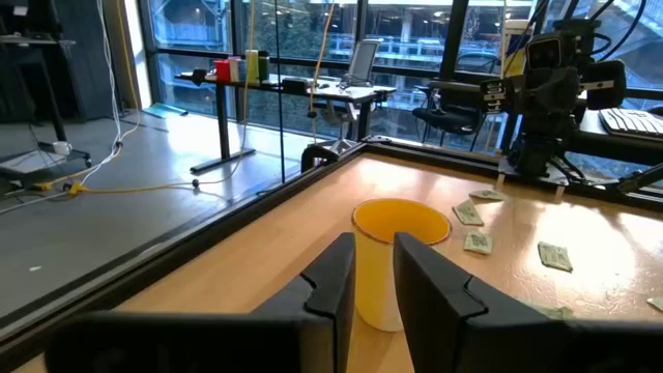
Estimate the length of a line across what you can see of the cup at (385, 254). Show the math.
Actual size ≈ 11.5 cm
Opposite edges: (357, 310), (412, 201)
Apparent size = √((412 - 357)² + (310 - 201)²) = 122 px
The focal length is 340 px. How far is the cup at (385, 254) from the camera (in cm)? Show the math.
Distance = focal length · actual size / apparent size = 340 · 11.5 / 122 = 32.0 cm
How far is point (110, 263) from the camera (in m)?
1.532
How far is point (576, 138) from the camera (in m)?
0.869
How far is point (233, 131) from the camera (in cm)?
340.2
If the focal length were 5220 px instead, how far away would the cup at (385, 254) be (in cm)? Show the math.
Distance = focal length · actual size / apparent size = 5220 · 11.5 / 122 = 492.0 cm
